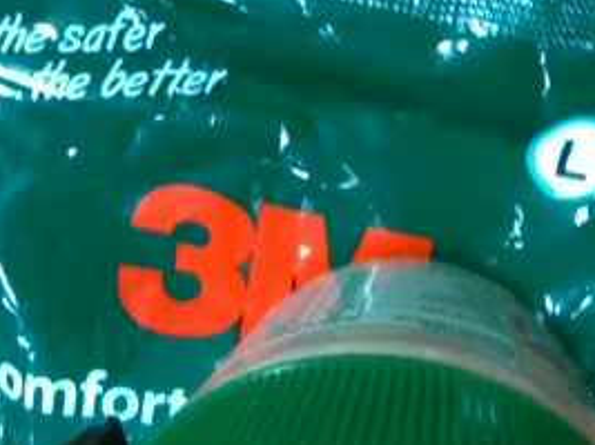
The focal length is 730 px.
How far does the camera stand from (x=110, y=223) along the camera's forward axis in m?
0.145

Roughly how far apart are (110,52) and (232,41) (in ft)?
0.079

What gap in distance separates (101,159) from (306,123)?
0.132 feet

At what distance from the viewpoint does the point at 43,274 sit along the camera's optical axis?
148 mm

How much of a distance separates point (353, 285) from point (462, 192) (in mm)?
29

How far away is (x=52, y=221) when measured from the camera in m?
0.147

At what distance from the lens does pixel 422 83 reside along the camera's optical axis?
0.426 ft

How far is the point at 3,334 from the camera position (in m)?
0.149

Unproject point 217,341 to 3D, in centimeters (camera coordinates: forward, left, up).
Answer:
(14.3, 1.5, -2.3)

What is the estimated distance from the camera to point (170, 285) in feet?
0.473

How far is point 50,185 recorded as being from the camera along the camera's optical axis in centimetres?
14.6

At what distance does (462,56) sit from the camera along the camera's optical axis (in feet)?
0.418

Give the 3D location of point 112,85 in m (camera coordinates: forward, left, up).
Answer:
(0.142, 0.035, 0.026)

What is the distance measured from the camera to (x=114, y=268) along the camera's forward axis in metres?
0.146

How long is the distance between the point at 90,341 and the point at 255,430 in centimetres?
8.3

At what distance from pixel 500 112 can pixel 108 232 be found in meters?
0.078

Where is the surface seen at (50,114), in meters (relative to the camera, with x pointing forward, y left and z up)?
(0.145, 0.047, 0.021)

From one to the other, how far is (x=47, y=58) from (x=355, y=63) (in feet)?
0.195

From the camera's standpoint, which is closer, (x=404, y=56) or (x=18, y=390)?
(x=404, y=56)
